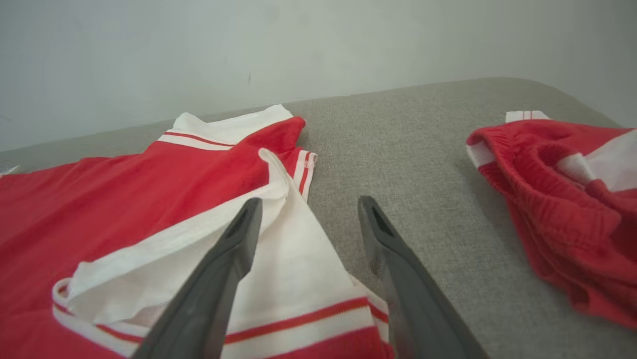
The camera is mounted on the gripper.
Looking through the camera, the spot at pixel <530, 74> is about 17.2 in away.
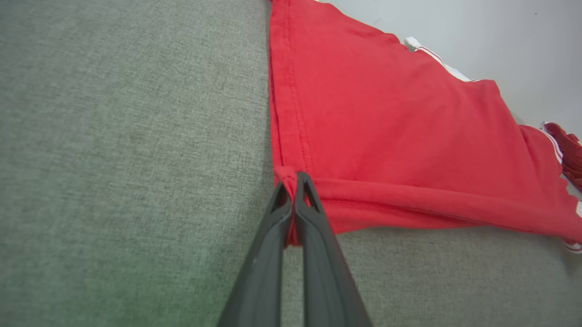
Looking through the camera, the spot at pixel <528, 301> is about 5.7 in away.
